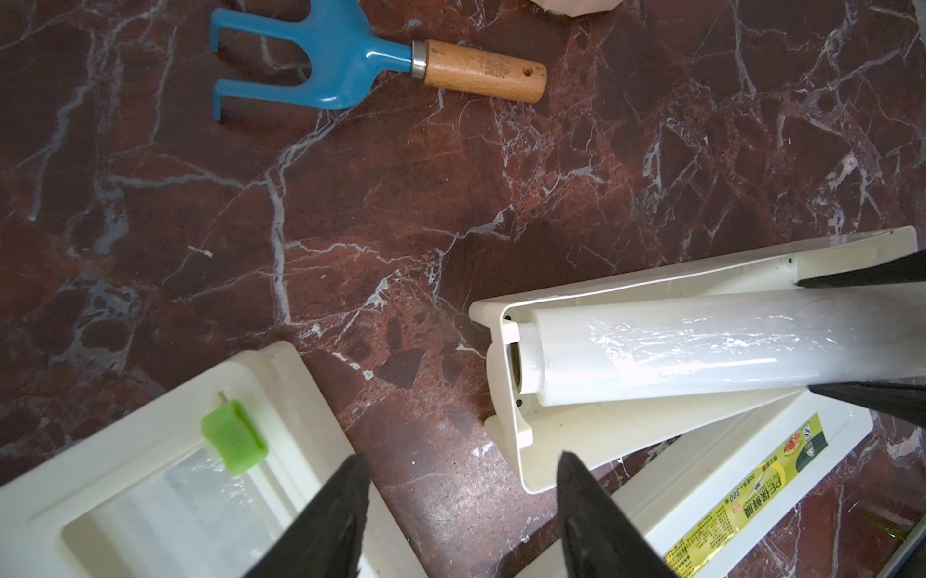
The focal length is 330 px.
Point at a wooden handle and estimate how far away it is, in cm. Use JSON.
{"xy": [464, 69], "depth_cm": 19.6}
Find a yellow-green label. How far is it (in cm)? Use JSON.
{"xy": [747, 498], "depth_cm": 24.5}
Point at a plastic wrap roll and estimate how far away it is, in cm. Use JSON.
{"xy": [738, 342], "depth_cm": 17.3}
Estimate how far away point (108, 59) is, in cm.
16.8
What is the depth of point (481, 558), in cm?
22.3
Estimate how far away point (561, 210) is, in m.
0.238
